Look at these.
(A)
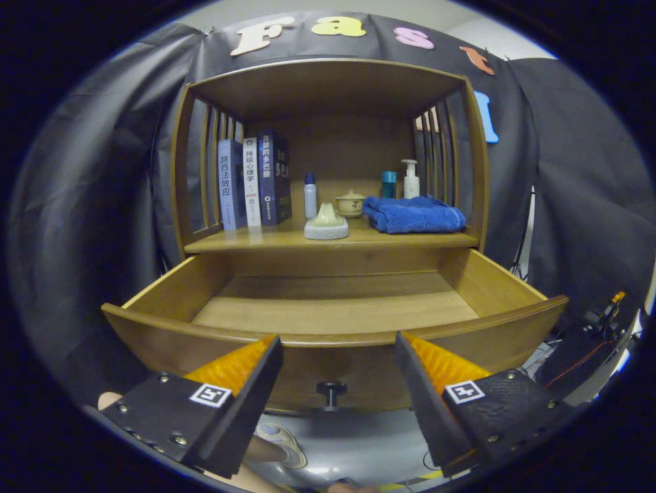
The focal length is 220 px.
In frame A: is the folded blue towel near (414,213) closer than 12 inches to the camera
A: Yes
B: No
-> B
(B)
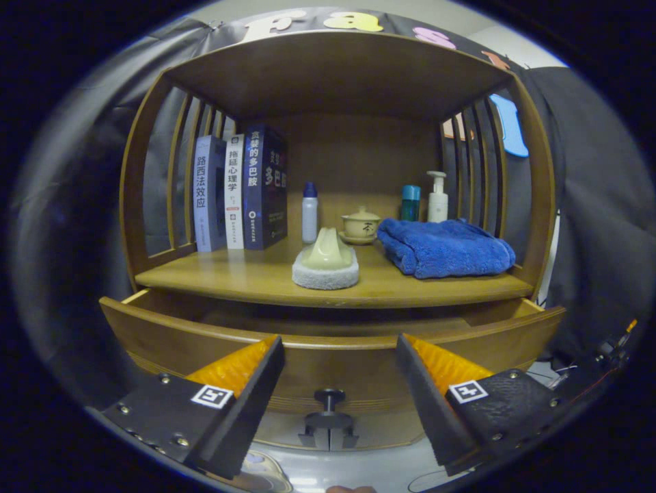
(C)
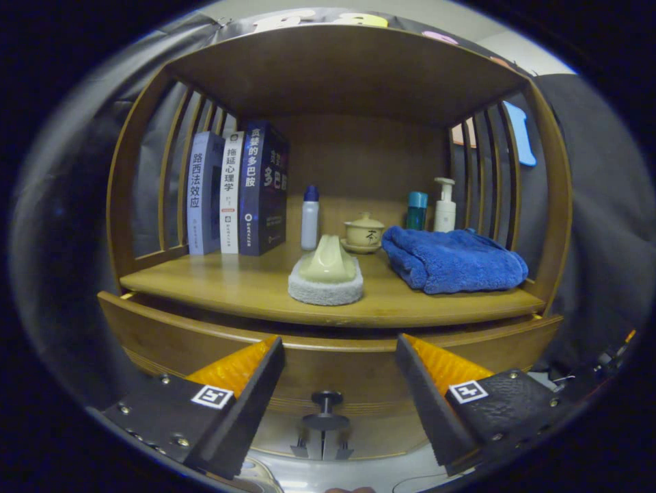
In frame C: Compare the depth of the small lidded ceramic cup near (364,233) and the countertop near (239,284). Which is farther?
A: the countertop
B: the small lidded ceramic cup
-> B
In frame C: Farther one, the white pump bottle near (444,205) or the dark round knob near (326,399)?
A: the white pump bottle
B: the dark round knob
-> A
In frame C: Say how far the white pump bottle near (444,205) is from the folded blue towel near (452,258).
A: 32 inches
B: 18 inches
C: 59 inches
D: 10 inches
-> D
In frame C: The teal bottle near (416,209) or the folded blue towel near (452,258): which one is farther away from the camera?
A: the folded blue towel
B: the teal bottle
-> B
